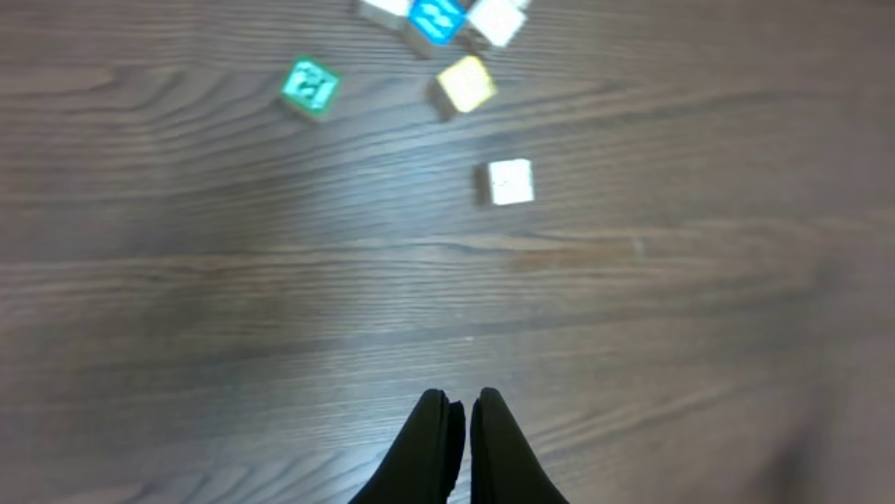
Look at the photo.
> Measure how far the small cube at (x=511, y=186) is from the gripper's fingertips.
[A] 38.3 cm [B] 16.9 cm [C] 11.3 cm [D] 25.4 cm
D
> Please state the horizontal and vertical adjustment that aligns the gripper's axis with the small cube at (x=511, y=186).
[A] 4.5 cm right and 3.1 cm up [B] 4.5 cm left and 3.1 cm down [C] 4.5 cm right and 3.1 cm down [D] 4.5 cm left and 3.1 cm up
C
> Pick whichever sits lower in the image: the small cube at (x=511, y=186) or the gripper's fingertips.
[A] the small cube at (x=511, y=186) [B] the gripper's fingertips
B
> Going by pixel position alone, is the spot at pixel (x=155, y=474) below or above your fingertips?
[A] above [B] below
B
